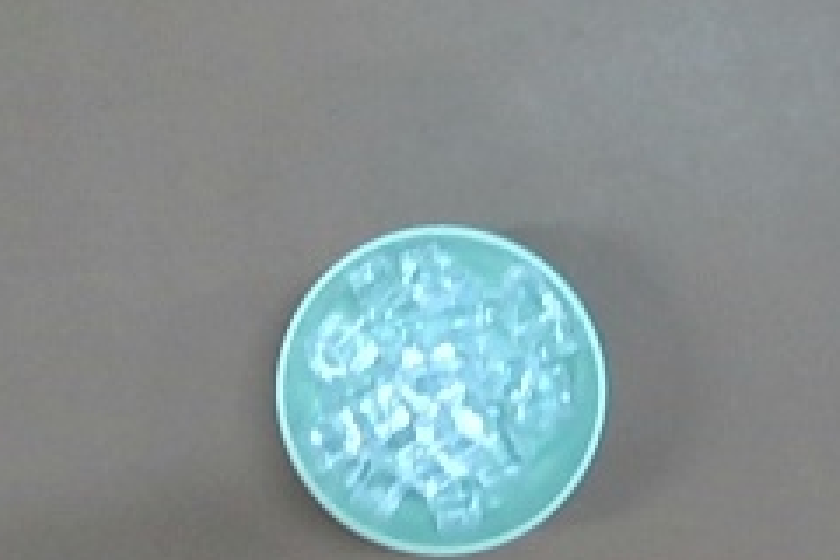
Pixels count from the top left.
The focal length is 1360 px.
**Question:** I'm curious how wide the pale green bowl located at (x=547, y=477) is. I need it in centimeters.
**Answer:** 13.5

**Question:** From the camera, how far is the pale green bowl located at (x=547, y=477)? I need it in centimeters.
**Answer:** 55.7

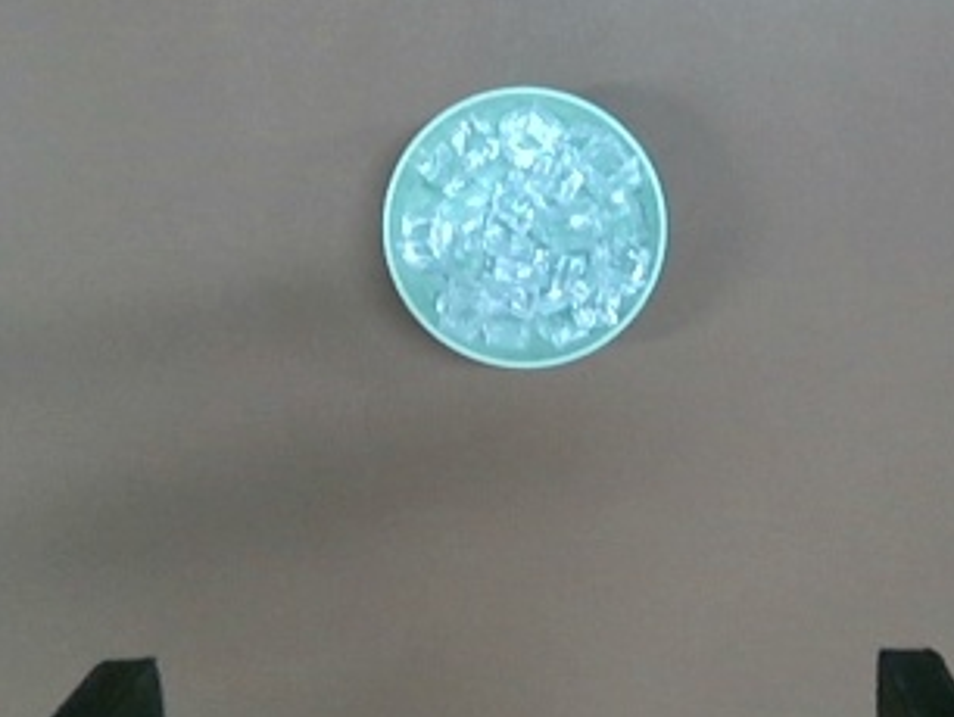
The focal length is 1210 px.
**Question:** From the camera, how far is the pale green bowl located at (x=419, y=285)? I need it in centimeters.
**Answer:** 57.9

